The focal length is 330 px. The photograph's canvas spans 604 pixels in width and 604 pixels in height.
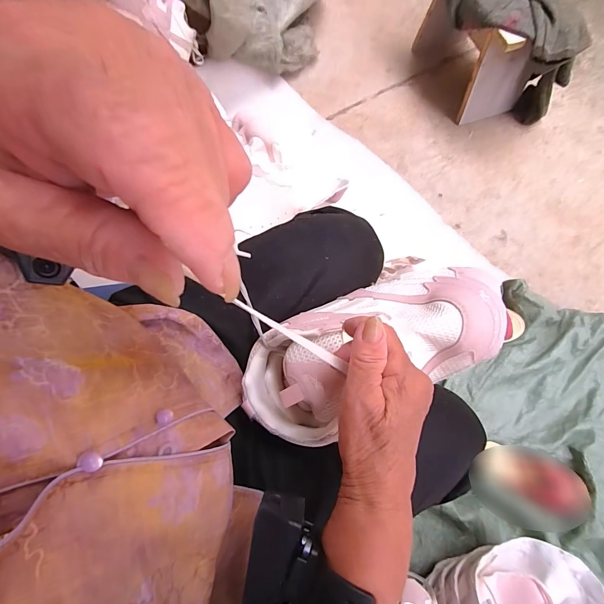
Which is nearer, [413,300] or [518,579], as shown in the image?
[413,300]

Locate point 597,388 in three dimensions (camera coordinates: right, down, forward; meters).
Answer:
(0.651, 0.196, 0.721)

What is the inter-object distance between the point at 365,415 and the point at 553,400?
0.763 m

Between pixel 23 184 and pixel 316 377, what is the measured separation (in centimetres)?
23.3

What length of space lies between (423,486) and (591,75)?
4.295ft

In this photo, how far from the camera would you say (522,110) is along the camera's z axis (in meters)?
0.933

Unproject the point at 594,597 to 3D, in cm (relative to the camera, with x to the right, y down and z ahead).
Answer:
(45.8, 46.5, 48.6)

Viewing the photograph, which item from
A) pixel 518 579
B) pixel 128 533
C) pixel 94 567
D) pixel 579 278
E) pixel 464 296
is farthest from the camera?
pixel 579 278

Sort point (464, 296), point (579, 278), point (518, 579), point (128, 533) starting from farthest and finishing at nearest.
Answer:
point (579, 278) > point (518, 579) > point (464, 296) > point (128, 533)

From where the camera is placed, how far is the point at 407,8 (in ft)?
3.593

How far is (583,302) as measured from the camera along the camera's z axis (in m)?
0.800

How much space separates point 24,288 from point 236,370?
0.195 meters

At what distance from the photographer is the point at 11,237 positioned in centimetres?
9.6

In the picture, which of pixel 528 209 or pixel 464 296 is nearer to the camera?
pixel 464 296

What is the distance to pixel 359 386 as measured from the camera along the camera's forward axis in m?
0.197

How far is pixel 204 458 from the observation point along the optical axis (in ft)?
0.700

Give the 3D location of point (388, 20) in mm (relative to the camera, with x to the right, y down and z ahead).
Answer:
(264, -844, 1080)

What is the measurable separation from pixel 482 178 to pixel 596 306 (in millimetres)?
421

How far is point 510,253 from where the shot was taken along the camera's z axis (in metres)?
0.841

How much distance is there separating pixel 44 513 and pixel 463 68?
4.251 feet

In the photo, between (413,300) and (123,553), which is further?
(413,300)

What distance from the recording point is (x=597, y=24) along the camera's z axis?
3.539ft

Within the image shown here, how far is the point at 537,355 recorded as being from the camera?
721mm
